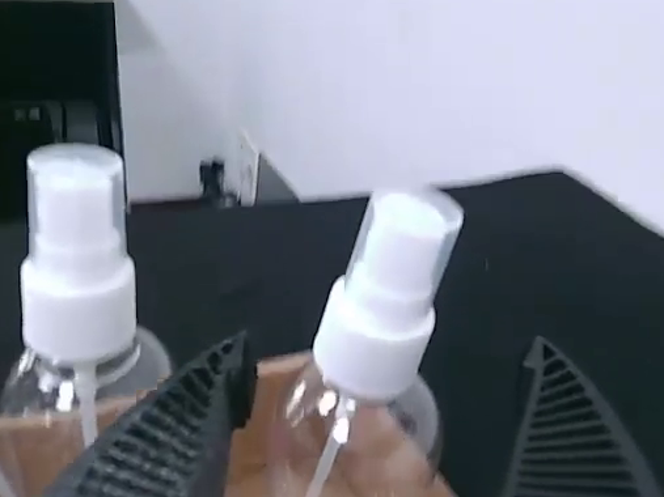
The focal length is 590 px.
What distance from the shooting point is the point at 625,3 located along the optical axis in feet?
1.48

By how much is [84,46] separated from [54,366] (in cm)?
163.0

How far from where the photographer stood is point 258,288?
33.8cm

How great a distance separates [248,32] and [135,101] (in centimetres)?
56.8

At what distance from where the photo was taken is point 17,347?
0.25 metres

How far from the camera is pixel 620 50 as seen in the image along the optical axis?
46.1 centimetres

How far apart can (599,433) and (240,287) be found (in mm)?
260

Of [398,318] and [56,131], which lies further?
[56,131]

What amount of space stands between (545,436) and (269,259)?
27.6 centimetres

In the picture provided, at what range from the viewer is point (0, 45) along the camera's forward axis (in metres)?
1.51

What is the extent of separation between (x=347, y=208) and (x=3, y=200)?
1538mm

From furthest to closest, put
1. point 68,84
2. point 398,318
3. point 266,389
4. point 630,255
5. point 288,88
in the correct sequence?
point 68,84 → point 288,88 → point 630,255 → point 266,389 → point 398,318

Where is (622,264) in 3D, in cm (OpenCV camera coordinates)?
(18.5, 1.0, 38.5)

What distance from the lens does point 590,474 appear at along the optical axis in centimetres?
8.7

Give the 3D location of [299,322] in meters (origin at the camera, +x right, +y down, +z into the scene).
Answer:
(-0.018, 0.040, 0.318)

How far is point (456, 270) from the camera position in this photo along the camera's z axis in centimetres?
37.0

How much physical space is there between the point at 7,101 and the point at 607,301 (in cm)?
166.0

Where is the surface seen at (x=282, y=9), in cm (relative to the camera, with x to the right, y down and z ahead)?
(-8.7, -41.8, 104.1)

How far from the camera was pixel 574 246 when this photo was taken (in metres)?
0.40

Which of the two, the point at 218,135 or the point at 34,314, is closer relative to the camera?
the point at 34,314

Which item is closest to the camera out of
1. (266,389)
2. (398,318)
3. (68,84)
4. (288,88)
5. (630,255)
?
(398,318)

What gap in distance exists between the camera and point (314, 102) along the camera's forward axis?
1.00 meters

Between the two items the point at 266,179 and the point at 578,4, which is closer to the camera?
the point at 578,4
